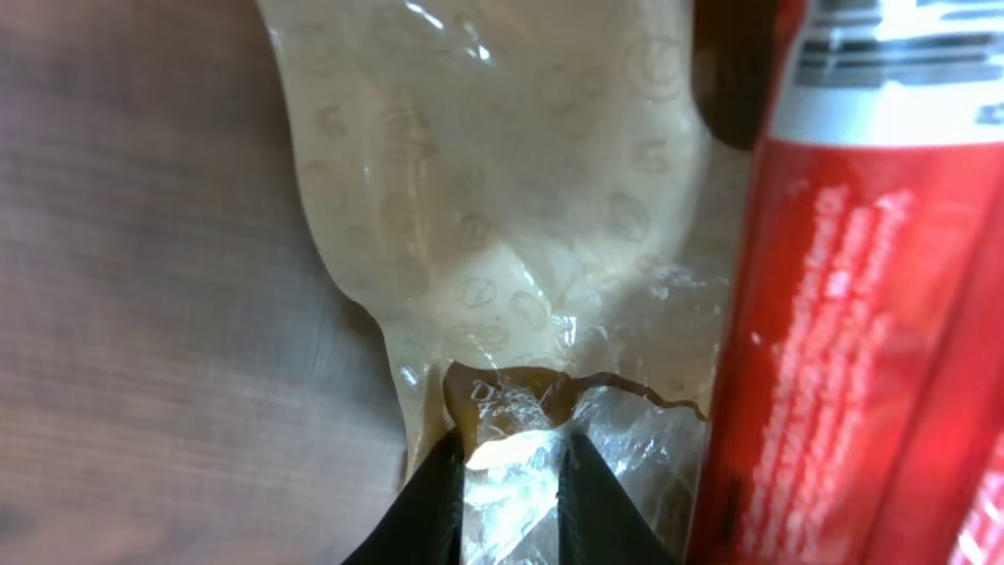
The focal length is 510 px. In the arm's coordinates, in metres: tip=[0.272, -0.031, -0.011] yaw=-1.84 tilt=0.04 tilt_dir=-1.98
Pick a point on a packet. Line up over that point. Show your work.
Packet: pixel (521, 206)
Going straight down, the gripper lands at: (498, 463)
Error right in the image ≈ 0.003 m
Error up in the image ≈ 0.051 m
Image right, in the arm's axes = (cos(yaw), sin(yaw)) = (cos(-1.84), sin(-1.84)) = (-0.266, -0.964)
Image up, in the arm's axes = (-sin(yaw), cos(yaw)) = (0.964, -0.266)
Move = error right · image right + error up · image up = 0.003 · (-0.266, -0.964) + 0.051 · (0.964, -0.266) = (0.048, -0.016) m
Goal = tip + move = (0.272, -0.031) + (0.048, -0.016) = (0.320, -0.047) m
Length of the move = √(0.048² + (-0.016)²) = 0.051 m
Lined up already (within 0.02 m)? 0.051 ≥ 0.02, so no
